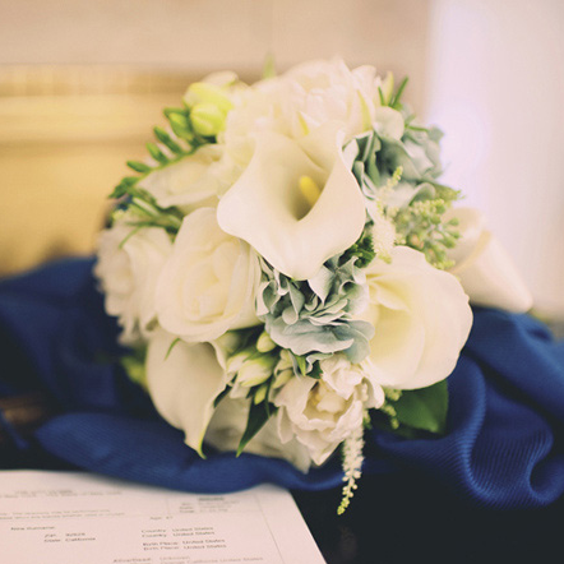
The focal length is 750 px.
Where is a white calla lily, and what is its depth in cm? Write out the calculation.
Location: (290, 208)
Endpoints: (239, 178), (355, 240)
Apparent span = sqrt((355 - 239)^2 + (240 - 178)^2) = 132 px
Real span: about 7.2 cm
Distance = focal length * real span / apparent span = 750 * 7.2 / 132 = 40.9 cm
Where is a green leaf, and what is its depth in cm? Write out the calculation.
Location: (424, 407)
Endpoints: (396, 415), (447, 402)
Apparent span = sqrt((447 - 396)^2 + (415 - 402)^2) = 53 px
Real span: about 3.2 cm
Distance = focal length * real span / apparent span = 750 * 3.2 / 53 = 45.3 cm
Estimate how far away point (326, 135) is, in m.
0.429
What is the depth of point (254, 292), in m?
0.419
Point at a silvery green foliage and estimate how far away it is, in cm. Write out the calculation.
Location: (318, 310)
Endpoints: (262, 297), (373, 327)
Apparent span = sqrt((373 - 262)^2 + (327 - 297)^2) = 115 px
Real span: about 6.3 cm
Distance = focal length * real span / apparent span = 750 * 6.3 / 115 = 41.1 cm
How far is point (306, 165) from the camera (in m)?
0.448
